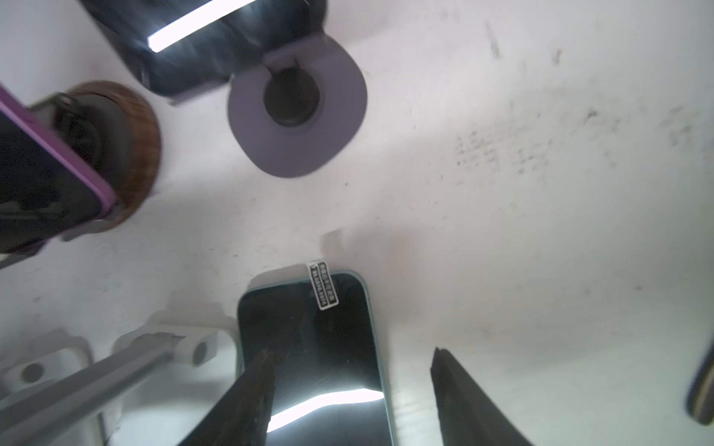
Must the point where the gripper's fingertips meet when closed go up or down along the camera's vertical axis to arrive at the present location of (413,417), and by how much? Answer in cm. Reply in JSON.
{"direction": "down", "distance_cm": 4.3}

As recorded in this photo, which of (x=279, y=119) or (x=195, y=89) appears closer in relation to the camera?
(x=195, y=89)

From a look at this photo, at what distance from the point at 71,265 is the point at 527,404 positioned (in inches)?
10.74

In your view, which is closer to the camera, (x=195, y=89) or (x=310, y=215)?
(x=195, y=89)

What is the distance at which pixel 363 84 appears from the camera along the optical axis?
14.5 cm

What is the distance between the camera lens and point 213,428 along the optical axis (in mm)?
61

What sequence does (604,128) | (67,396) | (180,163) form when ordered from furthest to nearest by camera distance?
(180,163), (604,128), (67,396)

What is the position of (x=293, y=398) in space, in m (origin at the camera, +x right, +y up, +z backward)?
(-0.031, -0.086, -0.127)

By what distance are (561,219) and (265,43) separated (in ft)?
0.491

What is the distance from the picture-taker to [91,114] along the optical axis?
0.155 metres

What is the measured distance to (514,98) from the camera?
134 mm

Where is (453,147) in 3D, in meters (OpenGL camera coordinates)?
(0.053, 0.036, -0.136)

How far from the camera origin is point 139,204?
0.507 ft

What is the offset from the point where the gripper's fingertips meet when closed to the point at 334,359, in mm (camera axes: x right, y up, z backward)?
(-10, -15, -30)

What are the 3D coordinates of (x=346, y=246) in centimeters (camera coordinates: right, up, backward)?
(-0.5, -1.4, -13.8)

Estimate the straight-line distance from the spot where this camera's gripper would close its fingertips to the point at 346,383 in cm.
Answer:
3.9

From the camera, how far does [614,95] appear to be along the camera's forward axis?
128mm

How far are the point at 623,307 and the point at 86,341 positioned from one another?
0.973 ft

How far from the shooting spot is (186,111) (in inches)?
6.27

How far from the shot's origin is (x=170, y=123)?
16.0 cm

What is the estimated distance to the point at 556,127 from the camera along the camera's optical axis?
13.0cm

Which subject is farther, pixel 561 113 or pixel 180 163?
pixel 180 163

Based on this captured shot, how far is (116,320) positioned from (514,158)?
0.245m

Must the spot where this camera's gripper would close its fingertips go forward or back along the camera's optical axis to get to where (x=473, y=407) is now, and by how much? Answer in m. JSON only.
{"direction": "back", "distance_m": 0.029}

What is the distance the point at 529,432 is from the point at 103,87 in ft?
0.991

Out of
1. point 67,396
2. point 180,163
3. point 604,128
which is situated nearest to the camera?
point 67,396

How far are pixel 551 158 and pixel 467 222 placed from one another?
0.172ft
